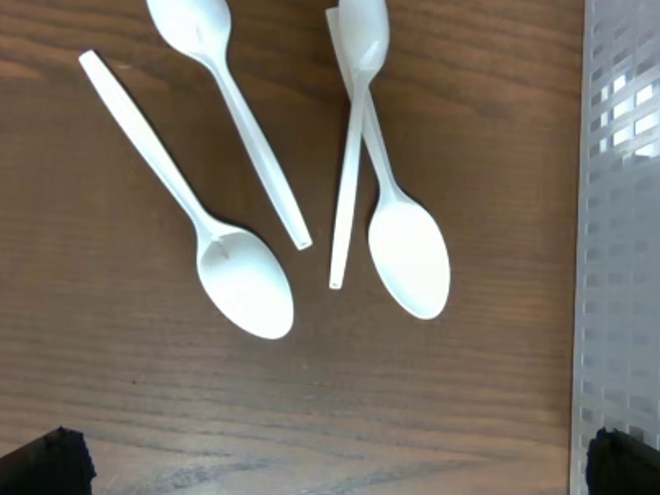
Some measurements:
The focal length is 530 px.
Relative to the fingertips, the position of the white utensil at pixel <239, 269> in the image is higher.
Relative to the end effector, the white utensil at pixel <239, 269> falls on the left.
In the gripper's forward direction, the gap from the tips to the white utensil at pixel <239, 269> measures 160 millimetres.
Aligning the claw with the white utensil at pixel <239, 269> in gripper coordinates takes 44 millimetres left and 40 millimetres down.
